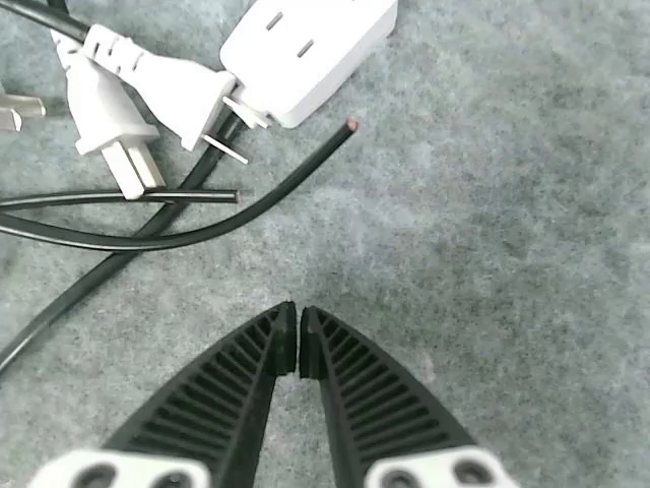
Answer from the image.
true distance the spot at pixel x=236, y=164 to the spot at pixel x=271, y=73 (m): 0.030
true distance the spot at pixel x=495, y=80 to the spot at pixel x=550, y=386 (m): 0.095
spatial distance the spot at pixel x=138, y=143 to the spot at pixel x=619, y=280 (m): 0.150
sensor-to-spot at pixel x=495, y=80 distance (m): 0.145
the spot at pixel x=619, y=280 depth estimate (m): 0.139
